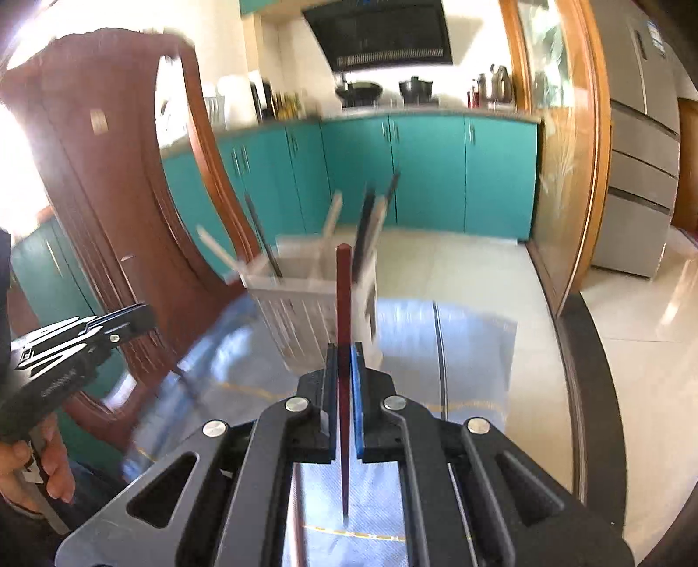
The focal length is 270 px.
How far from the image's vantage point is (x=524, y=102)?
3.967ft

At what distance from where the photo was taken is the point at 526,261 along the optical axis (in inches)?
50.59

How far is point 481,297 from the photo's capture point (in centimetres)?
110.4

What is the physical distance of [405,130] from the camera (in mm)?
1311

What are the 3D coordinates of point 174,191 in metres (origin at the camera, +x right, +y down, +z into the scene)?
(-0.549, -0.289, 0.684)

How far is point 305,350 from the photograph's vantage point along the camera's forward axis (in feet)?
1.090

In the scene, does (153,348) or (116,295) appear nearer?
(116,295)

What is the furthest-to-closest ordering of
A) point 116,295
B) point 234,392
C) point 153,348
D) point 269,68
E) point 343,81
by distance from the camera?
point 269,68, point 343,81, point 234,392, point 153,348, point 116,295

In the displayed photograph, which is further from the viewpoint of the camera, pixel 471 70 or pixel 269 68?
pixel 269 68

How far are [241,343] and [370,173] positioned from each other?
138.7 centimetres

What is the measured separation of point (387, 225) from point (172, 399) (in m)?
1.590

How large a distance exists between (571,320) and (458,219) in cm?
89.5

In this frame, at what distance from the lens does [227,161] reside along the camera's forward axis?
0.875 m

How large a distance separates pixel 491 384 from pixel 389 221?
1.482 m

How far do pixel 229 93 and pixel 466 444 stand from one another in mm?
1300

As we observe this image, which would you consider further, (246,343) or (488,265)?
(488,265)

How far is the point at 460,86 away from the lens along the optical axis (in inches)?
54.47

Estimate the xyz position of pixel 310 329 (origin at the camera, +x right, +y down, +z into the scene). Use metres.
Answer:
(-0.044, 0.052, 0.303)

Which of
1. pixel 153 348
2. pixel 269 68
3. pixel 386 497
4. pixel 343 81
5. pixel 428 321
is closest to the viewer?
pixel 386 497

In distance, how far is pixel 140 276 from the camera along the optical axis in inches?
10.64

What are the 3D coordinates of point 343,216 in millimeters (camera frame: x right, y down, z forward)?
(-39, -451, 1765)

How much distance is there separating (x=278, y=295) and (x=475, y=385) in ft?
0.868

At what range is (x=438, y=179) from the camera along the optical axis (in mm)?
1409
